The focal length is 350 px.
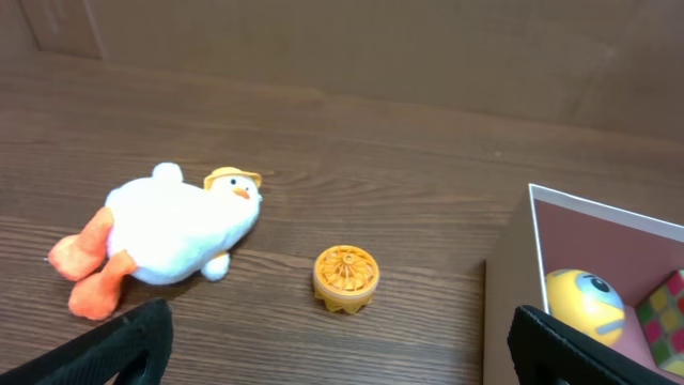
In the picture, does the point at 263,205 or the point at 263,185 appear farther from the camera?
the point at 263,185

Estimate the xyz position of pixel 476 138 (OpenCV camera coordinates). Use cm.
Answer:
(20.1, -8.4, 52.5)

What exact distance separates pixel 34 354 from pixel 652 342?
1.461 feet

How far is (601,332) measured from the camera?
9.08 inches

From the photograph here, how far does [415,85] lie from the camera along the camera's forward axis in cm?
58.1

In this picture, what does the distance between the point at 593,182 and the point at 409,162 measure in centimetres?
25.7

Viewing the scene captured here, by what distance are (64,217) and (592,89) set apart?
736mm

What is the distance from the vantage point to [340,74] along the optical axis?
577 millimetres

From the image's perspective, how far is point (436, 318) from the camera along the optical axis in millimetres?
275

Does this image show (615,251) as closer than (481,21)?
Yes

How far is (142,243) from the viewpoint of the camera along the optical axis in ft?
0.750

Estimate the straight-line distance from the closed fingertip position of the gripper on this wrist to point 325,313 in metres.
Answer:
0.181

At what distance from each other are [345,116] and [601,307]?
0.395 metres

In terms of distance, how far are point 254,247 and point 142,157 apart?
0.191m

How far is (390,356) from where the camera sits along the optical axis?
0.808 feet

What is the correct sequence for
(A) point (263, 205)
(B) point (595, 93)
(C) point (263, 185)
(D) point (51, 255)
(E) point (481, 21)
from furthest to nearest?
1. (B) point (595, 93)
2. (E) point (481, 21)
3. (C) point (263, 185)
4. (A) point (263, 205)
5. (D) point (51, 255)

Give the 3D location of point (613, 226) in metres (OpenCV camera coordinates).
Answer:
(0.211, 0.025, 0.267)

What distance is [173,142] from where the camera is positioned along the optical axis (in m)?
0.421

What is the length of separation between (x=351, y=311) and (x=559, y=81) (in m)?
0.533

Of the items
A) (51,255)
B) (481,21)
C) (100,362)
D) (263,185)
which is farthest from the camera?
(481,21)

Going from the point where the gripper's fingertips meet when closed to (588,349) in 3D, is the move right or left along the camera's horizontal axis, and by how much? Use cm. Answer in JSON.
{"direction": "right", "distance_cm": 4.9}

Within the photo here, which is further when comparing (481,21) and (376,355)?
(481,21)

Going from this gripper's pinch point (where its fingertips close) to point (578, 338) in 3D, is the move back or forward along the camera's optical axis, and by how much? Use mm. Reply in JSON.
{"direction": "back", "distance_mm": 23}

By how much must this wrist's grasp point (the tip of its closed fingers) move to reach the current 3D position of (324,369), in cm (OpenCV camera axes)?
(-1.2, 8.5, 13.8)

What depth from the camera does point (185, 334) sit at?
0.240 metres

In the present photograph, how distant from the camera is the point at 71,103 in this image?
46.3 centimetres

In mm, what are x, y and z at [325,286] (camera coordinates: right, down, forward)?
(-13, 69, 258)
